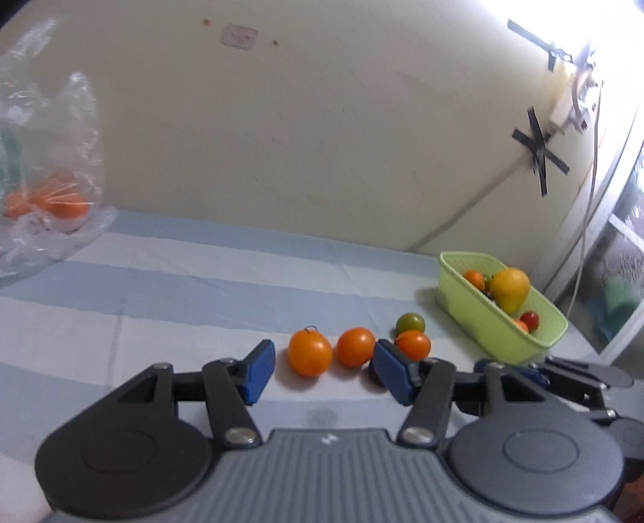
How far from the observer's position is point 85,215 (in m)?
0.225

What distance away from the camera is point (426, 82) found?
11.87 inches

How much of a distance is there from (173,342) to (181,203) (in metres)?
0.197

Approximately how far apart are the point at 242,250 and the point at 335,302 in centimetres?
11.3

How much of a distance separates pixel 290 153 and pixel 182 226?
0.149 metres

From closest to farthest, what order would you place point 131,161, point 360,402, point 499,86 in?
point 360,402 → point 131,161 → point 499,86

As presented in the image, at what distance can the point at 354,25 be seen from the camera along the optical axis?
239 mm

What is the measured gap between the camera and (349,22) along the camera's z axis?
0.774ft

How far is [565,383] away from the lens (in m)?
0.160

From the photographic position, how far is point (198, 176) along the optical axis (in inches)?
11.90

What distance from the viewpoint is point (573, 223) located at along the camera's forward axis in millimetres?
533

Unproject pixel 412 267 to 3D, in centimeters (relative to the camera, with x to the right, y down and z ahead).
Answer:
(11.9, -1.4, 41.6)

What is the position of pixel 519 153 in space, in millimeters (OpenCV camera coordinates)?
(325, -211, 406)

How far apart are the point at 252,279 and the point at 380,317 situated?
0.127m

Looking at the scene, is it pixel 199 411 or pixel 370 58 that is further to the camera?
pixel 370 58

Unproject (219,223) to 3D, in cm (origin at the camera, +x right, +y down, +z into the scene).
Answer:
(-13.3, -6.5, 34.3)

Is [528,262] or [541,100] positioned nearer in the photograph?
[541,100]

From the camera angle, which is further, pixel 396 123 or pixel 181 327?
pixel 396 123

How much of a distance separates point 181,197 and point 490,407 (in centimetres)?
35.0

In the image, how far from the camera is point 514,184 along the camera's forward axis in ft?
1.463

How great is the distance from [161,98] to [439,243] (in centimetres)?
45.7

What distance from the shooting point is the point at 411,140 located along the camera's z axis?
0.351m

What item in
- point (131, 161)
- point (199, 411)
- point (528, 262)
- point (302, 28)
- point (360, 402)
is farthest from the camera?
point (528, 262)
